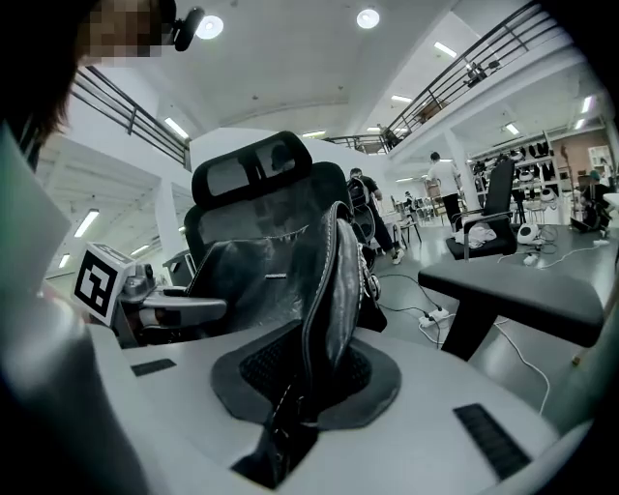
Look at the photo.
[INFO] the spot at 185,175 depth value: 2.158 meters
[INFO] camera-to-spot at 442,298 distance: 0.955 meters
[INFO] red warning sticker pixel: Not in view
